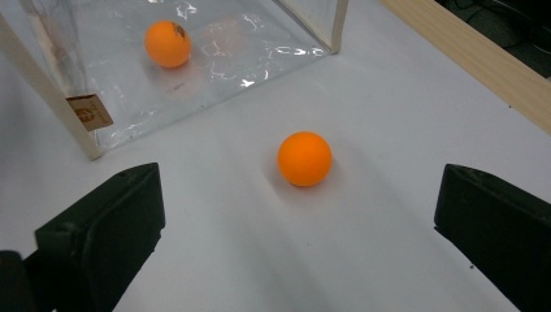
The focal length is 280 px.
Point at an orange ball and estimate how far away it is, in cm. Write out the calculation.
Location: (304, 157)
Endpoints: (278, 158), (332, 158)
Size in pixels = 332 - 278 = 54 px
Actual size ≈ 3.7 cm
Depth = focal length * actual size / size in pixels = 280 * 3.7 / 54 = 19.2 cm
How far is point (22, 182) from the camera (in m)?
0.212
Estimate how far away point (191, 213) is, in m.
0.204
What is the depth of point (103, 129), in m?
0.236
